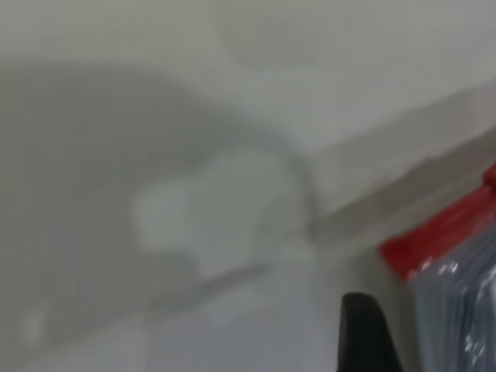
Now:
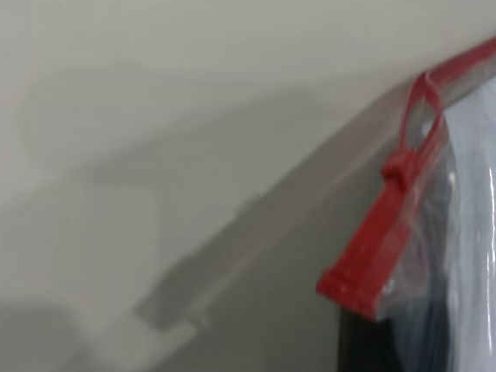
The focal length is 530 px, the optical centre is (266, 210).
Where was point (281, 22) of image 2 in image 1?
out of view
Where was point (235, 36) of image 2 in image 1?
out of view
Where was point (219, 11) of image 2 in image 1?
out of view
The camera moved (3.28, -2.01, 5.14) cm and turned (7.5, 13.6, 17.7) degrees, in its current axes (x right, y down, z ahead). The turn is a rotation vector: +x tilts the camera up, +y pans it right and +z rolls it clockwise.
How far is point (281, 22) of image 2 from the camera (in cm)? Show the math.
Match in image 1: out of view, so can't triangulate
Estimated depth ≈ 20.2 cm
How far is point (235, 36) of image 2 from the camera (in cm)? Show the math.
Match in image 1: out of view, so can't triangulate
Estimated depth ≈ 18.6 cm
